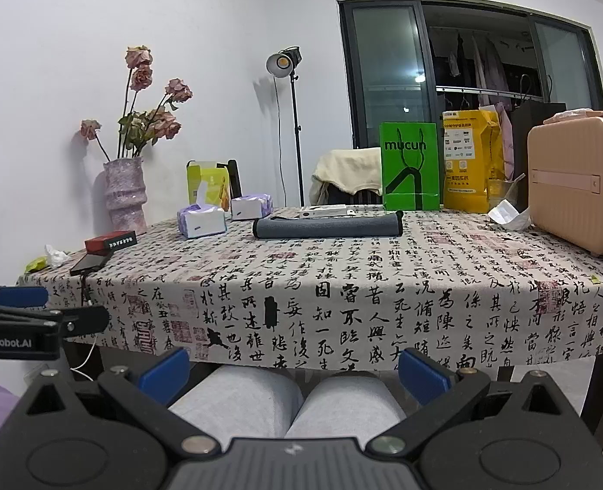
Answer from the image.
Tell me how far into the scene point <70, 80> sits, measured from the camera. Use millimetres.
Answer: Approximately 669 mm.
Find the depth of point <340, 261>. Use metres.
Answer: Approximately 0.45 m.
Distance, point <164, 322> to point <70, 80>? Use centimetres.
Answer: That's roughly 80 cm.
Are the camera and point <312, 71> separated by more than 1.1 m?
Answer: yes
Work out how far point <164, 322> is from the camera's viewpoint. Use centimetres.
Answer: Point <164, 322> sits about 44 cm away.
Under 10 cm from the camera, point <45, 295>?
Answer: no
